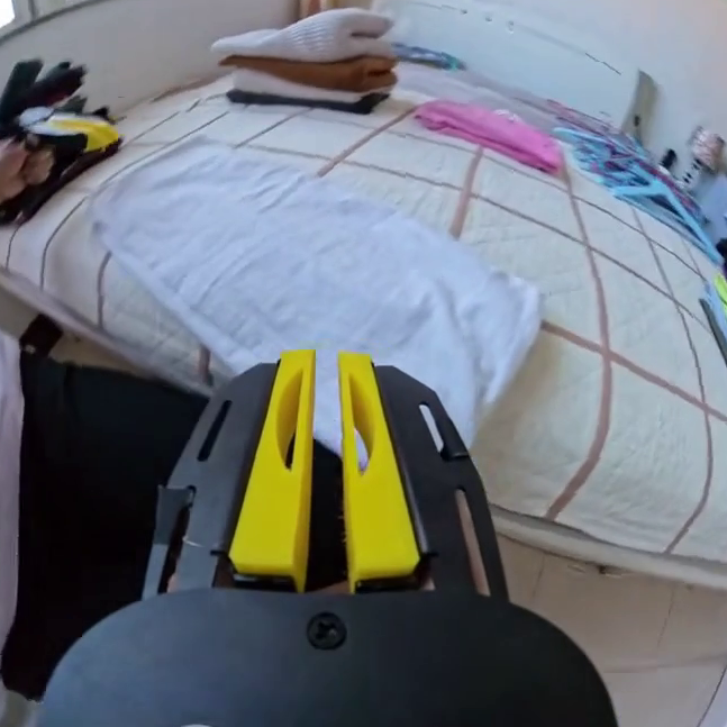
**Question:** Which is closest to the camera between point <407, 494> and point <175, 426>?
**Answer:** Point <407, 494>.

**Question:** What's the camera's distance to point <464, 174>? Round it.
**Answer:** Roughly 43 centimeters.

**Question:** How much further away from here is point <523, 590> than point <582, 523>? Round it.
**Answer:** Roughly 39 centimeters.

